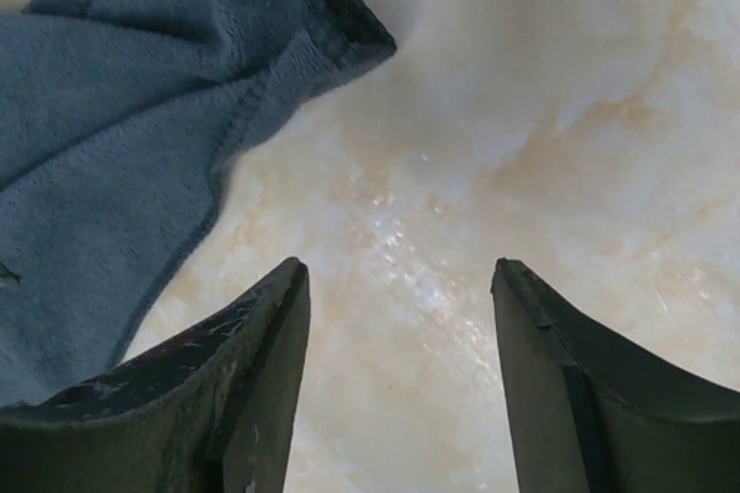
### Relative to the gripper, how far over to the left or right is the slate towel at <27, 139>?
Left 0.136m.

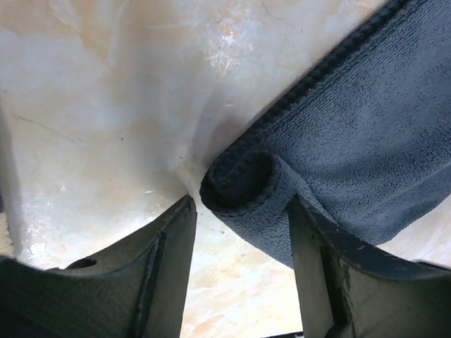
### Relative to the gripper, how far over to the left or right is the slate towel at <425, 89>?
Right 0.089m.

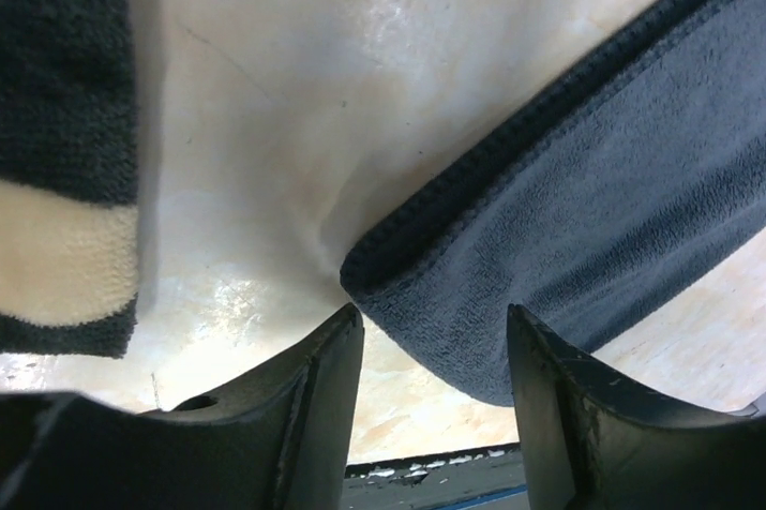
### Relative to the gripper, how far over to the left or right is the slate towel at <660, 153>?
Right 0.076m.

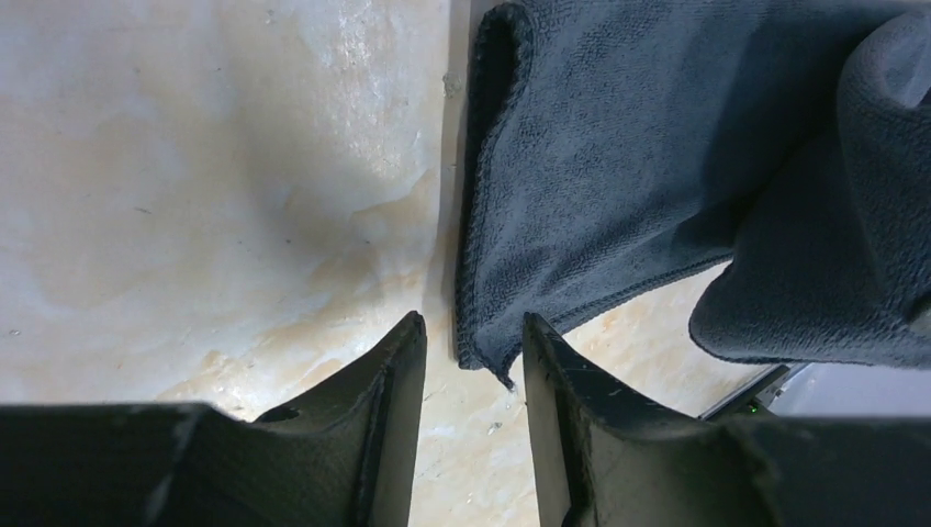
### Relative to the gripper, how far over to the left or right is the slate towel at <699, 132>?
Right 0.097m.

